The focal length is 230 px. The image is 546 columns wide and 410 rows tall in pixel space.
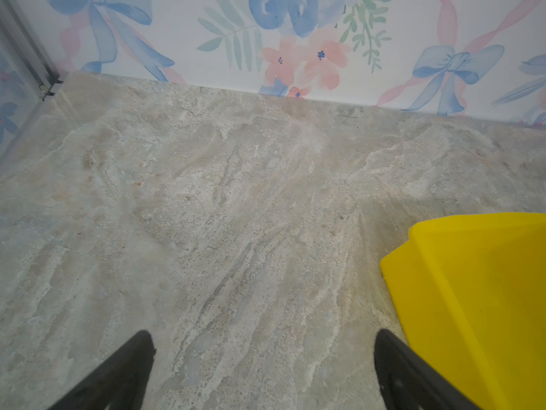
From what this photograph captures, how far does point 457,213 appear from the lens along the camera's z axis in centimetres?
34.2

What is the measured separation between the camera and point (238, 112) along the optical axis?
14.79 inches

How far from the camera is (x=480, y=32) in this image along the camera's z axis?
385mm

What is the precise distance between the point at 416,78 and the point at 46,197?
0.590 m

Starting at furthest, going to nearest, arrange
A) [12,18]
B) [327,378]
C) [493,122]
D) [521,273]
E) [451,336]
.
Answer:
1. [493,122]
2. [12,18]
3. [521,273]
4. [327,378]
5. [451,336]

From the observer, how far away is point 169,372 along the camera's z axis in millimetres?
195

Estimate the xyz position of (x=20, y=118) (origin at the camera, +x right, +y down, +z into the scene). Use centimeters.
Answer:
(-40.4, -12.9, 35.3)

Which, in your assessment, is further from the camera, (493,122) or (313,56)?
(493,122)

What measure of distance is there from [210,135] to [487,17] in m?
0.454

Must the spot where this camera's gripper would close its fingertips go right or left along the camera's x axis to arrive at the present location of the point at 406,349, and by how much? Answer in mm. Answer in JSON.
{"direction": "right", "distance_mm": 51}

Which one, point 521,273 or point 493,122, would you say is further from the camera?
point 493,122

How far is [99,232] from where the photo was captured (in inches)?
9.65

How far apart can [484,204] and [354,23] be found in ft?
1.059

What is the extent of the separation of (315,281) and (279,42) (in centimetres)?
34.5

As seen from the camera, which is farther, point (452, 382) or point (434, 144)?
point (434, 144)

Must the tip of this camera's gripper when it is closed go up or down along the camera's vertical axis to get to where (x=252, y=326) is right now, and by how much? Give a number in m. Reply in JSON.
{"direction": "down", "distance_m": 0.060}

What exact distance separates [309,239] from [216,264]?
0.113 metres

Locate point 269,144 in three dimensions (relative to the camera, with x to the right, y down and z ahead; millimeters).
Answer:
(-7, -86, 352)

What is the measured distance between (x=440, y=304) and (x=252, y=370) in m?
0.170

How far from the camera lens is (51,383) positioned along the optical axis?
17.8 cm

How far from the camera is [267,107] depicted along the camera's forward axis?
15.49 inches

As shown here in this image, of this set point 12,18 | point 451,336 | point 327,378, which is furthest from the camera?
point 12,18

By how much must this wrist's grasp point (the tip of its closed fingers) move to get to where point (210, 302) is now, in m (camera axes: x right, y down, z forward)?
(-0.060, 0.040, 0.136)

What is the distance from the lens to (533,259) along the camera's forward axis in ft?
0.870

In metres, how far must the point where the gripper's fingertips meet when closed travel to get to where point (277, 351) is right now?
0.147

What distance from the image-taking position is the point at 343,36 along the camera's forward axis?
14.66 inches

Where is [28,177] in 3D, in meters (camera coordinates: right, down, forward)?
(-0.293, -0.031, 0.264)
